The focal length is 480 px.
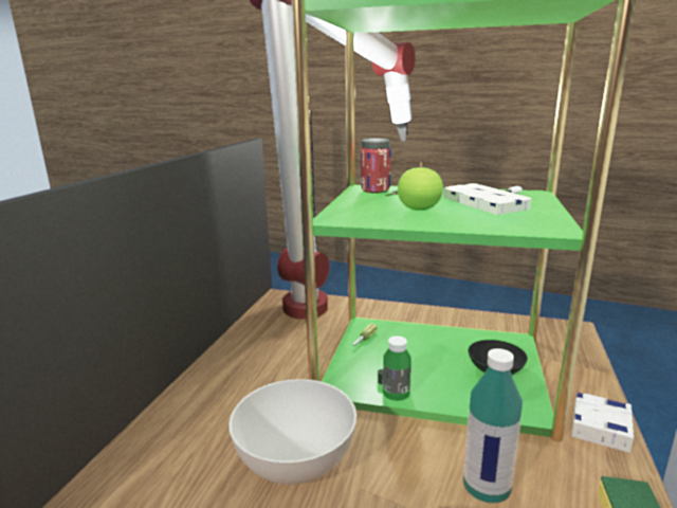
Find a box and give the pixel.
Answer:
(603, 421)

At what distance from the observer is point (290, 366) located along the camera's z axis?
0.97 m

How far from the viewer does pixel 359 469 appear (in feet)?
2.33

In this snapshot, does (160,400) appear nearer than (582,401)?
No

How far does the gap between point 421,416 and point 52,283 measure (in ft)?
1.96

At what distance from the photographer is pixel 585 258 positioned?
2.146 ft

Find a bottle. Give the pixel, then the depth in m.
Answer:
(397, 370), 0.814 m

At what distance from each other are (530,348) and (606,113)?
21.43 inches

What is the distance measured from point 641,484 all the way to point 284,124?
863 millimetres

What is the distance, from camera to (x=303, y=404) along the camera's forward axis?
79.0 centimetres

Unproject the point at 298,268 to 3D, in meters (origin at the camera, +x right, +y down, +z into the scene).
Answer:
(-0.094, 0.034, 1.133)

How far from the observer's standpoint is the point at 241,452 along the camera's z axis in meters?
0.65

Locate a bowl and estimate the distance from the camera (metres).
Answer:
[293, 430], 0.777 metres

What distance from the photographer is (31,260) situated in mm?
609

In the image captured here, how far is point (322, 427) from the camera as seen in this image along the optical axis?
0.77m

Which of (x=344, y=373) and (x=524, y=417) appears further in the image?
(x=344, y=373)

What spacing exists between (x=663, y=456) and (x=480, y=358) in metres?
1.25

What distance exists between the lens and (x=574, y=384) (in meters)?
0.90

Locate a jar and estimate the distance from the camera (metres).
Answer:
(376,165), 0.924 metres

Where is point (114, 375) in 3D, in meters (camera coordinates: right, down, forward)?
(-0.359, 0.194, 0.771)

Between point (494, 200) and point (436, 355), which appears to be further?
point (436, 355)
